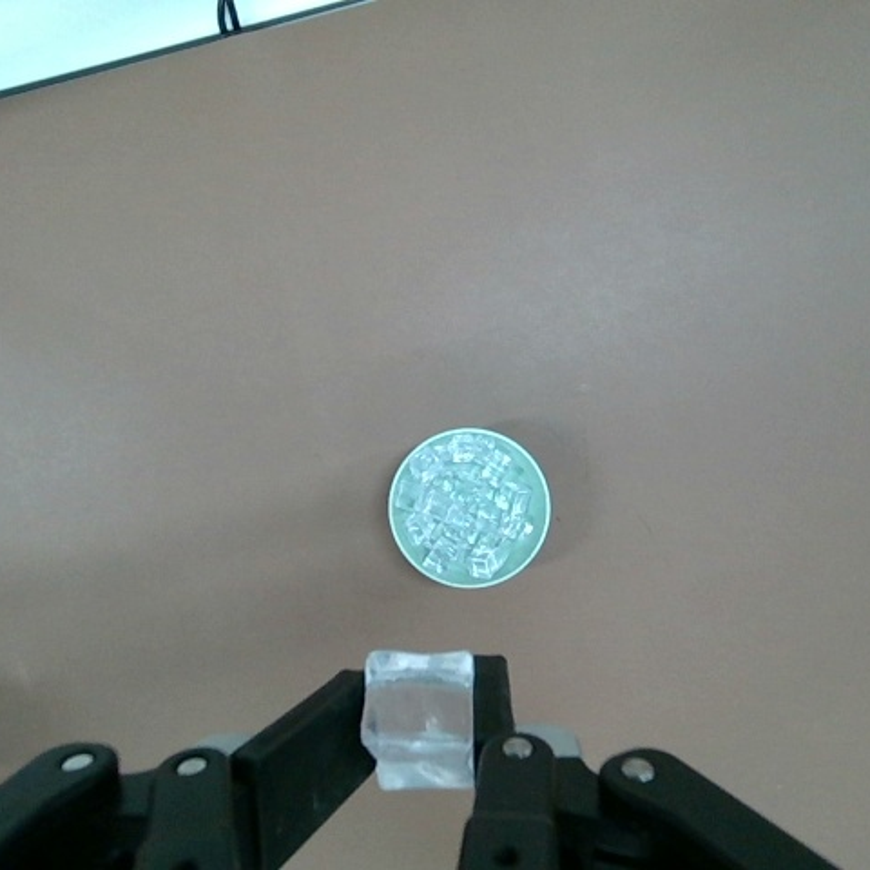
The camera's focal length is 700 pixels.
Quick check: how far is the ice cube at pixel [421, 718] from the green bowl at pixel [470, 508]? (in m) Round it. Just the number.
0.47

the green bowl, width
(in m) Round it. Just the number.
0.14

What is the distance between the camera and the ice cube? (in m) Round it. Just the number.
0.14

